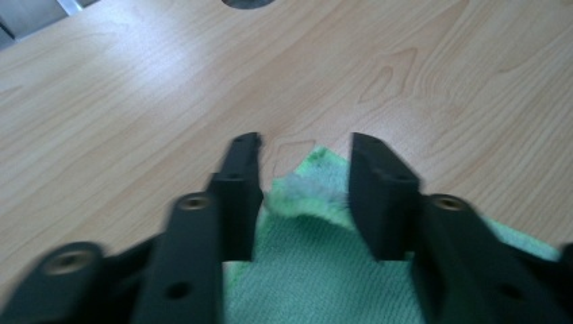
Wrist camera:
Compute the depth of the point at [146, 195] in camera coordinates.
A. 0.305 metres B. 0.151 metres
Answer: B.
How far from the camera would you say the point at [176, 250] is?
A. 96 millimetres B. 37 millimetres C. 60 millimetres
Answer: C.
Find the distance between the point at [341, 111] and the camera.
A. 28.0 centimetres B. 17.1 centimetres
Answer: B.
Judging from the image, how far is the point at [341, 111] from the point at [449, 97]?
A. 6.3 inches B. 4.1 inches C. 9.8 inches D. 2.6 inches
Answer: D.
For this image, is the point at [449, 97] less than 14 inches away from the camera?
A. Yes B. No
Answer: A.
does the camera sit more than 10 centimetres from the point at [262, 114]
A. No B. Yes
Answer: B.
